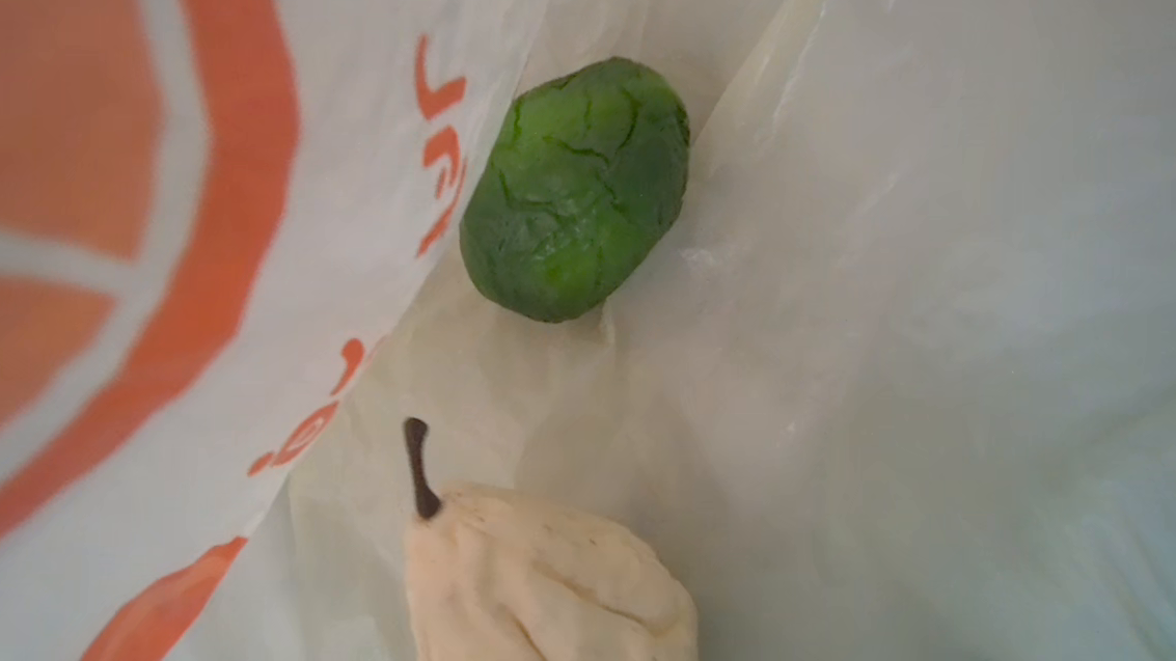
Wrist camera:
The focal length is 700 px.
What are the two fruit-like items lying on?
A pale plastic bag
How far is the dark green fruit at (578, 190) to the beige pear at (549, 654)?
0.117 m
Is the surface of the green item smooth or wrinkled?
The green item's surface is wrinkled.
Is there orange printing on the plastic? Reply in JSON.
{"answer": "yes"}
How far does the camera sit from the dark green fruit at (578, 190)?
0.202 m
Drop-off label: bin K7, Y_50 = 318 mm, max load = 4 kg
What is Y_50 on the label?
Y_50 is 318 mm.
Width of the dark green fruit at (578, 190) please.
0.058 m
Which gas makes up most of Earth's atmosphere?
Nitrogen makes up most of Earth's atmosphere.
